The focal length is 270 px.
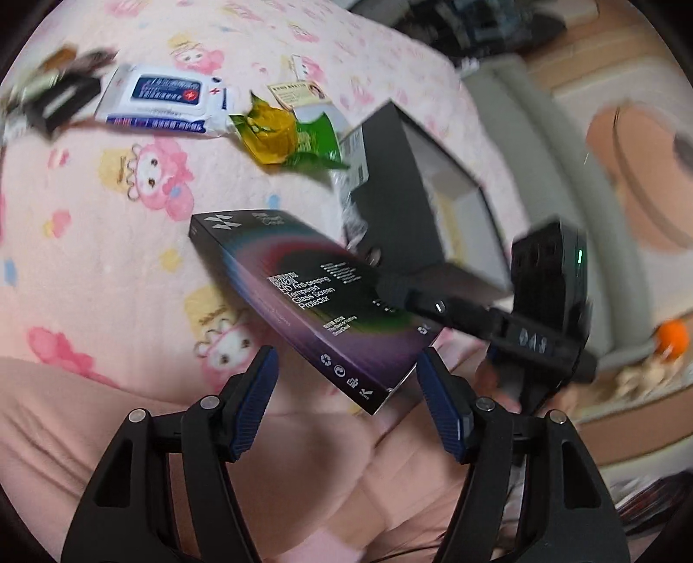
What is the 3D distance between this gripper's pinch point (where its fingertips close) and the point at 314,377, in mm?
123

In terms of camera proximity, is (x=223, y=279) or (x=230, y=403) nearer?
(x=230, y=403)

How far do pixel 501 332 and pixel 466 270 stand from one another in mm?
153

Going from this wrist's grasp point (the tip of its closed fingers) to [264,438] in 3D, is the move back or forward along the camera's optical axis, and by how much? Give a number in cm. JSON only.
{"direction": "forward", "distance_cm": 3.8}

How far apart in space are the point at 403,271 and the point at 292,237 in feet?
0.348

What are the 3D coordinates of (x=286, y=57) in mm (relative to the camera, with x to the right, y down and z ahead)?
(-98, -374, 318)

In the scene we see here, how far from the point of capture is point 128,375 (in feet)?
0.426

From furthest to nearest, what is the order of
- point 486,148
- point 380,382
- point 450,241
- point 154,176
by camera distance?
point 486,148
point 450,241
point 154,176
point 380,382

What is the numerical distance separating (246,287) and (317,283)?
0.040 m

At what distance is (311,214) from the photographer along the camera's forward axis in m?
0.272

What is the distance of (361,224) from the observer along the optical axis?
11.45 inches

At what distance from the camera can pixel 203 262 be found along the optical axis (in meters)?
0.187

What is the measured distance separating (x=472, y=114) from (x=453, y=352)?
1.056 m

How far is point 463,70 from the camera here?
976 mm

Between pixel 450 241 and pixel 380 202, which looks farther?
pixel 450 241

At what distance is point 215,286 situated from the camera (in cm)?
19.1

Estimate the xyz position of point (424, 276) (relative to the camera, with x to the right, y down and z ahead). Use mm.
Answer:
(72, -6, 235)

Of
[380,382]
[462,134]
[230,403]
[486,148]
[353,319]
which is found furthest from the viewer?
[486,148]

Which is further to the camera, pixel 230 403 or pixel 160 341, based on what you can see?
pixel 160 341

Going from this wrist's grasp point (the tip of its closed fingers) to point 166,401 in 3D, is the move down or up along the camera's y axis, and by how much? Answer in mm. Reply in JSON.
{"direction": "down", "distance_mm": 50}

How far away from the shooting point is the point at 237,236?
6.58 inches

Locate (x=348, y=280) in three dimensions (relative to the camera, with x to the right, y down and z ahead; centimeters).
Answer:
(0.2, -0.1, 16.5)

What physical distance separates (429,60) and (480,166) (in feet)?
2.173

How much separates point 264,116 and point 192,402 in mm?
275

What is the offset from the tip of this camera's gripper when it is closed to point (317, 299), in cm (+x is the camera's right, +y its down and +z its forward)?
(-1.4, -2.6, 0.7)

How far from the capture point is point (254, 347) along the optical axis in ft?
0.667

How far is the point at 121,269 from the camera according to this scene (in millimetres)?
139
